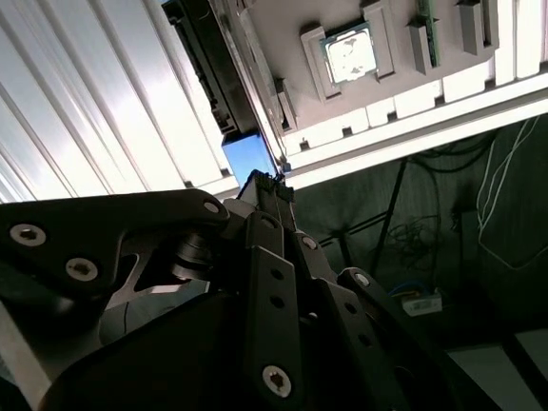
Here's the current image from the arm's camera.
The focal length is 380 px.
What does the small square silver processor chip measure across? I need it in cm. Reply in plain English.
The small square silver processor chip measures 3.4cm across.
